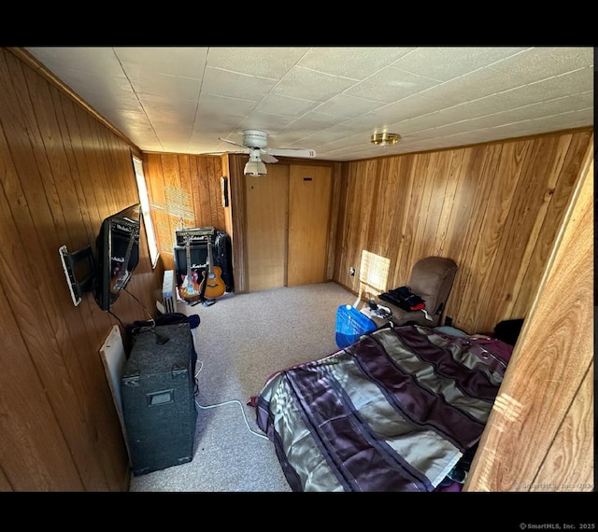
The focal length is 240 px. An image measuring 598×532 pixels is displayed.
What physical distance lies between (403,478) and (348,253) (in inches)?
133

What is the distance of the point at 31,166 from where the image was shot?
88 centimetres

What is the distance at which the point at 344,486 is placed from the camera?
1017 mm

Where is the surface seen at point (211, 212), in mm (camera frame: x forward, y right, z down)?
(4098, -1501, -923)

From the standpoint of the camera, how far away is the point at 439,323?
2719 millimetres

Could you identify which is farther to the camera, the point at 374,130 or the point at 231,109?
the point at 374,130

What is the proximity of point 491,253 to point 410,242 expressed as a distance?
35.6 inches

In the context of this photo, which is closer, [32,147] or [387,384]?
[32,147]

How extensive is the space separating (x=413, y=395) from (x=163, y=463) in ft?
5.24

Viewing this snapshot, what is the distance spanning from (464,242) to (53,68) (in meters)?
3.10

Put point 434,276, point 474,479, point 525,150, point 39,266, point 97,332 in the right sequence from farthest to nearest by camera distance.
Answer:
point 434,276 > point 525,150 > point 97,332 > point 39,266 > point 474,479

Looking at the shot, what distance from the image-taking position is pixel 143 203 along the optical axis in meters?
3.31

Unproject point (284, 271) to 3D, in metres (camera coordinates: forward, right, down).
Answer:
(4.26, -0.26, 0.09)

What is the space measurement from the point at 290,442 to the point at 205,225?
11.9 ft

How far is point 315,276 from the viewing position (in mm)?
4500

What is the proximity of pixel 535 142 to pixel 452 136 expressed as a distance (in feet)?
2.00

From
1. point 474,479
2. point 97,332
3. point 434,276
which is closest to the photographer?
point 474,479

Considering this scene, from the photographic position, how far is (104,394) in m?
1.31

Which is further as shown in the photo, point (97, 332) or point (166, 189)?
point (166, 189)

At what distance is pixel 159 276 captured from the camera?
3570 mm

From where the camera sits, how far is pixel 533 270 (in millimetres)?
1955

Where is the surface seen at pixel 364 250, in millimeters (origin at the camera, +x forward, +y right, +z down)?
(3791, 1047, -245)

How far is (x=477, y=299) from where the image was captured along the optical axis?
2355mm
